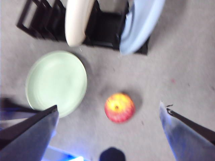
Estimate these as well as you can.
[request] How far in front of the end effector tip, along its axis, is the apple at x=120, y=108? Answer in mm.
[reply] 182
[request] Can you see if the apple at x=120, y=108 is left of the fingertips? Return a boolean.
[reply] false
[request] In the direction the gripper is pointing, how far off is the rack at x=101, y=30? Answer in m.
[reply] 0.370
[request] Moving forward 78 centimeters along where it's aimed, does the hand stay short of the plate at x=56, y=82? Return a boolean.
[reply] false
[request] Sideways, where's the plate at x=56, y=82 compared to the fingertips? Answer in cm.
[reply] left 16.5
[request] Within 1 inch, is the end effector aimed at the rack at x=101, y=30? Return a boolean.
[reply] false
